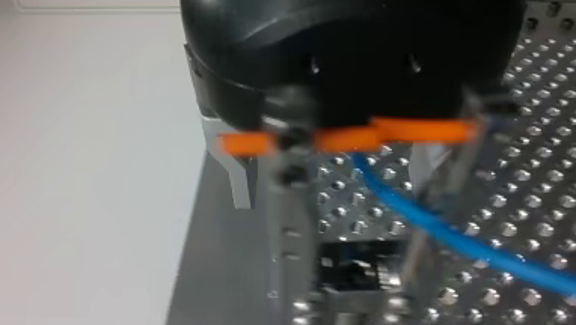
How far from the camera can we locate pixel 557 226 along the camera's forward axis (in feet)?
0.803

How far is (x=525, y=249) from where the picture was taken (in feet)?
0.774

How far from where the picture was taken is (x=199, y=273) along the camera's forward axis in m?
0.229

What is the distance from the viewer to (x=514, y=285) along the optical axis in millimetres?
221

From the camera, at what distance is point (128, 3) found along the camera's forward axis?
0.507m

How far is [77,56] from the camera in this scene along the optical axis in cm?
41.4

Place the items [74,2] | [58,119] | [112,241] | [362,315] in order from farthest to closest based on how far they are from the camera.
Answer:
[74,2] → [58,119] → [112,241] → [362,315]

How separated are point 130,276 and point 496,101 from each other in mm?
229

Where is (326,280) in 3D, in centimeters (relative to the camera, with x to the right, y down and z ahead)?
(0.8, 2.3, 8.9)

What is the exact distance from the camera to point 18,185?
0.298 metres

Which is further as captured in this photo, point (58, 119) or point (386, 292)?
point (58, 119)

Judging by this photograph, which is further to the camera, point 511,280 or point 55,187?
point 55,187

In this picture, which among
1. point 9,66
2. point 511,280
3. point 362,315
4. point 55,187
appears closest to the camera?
point 362,315

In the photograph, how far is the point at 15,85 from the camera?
382mm

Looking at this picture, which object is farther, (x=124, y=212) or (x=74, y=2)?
(x=74, y=2)

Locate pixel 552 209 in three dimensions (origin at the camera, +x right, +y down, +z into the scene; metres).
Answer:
(0.149, 0.027, 0.253)

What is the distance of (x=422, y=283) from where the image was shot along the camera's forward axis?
0.086 m

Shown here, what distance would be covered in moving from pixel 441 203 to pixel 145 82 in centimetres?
34.6

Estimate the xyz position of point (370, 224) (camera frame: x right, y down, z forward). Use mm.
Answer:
(45, 34, 247)

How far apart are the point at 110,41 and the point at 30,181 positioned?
0.592 feet

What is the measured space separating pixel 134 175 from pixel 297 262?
245mm

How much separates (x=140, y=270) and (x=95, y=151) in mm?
110

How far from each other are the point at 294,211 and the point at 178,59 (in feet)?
1.191
